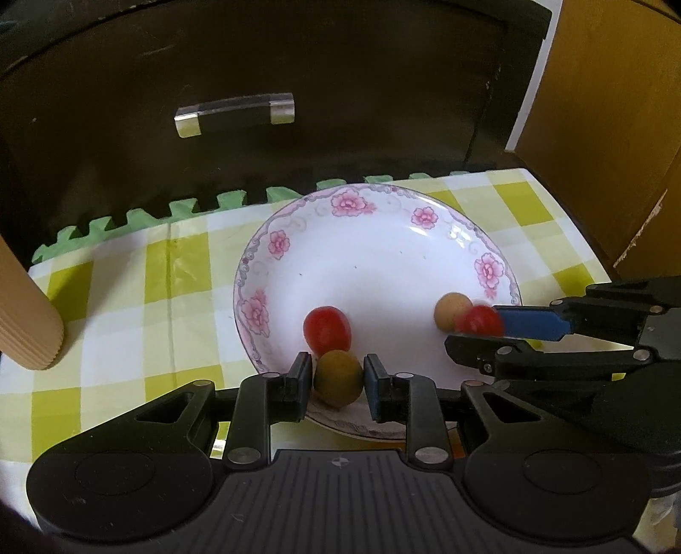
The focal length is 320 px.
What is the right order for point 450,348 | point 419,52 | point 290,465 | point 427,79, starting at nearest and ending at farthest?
1. point 290,465
2. point 450,348
3. point 419,52
4. point 427,79

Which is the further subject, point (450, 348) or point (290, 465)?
point (450, 348)

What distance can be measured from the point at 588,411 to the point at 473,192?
264 millimetres

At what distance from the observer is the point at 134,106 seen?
0.18 meters

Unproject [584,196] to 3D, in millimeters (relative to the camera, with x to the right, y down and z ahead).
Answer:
(594, -225, 584)

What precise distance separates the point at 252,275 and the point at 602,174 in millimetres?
772

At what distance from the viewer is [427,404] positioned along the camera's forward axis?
3.31 inches

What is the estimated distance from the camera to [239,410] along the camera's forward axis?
8.1 cm

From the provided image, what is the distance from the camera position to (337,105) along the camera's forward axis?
23.2 cm

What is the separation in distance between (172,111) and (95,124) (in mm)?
70

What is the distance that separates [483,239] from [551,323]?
0.10 metres

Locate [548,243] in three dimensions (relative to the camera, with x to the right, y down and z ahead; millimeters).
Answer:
(208, -45, 267)

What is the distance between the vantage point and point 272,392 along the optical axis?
10.6 centimetres

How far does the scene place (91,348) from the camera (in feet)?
0.58

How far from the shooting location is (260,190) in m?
0.28

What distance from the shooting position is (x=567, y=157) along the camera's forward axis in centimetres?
60.5

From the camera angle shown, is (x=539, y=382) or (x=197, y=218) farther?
(x=197, y=218)

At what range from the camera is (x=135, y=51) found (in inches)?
5.66

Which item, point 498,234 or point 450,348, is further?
point 498,234

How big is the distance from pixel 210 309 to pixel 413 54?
25.2cm

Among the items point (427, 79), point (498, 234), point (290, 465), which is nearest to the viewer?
point (290, 465)

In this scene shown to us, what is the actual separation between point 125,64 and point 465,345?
0.968ft

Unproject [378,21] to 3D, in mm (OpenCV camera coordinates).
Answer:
(28, -199, 175)
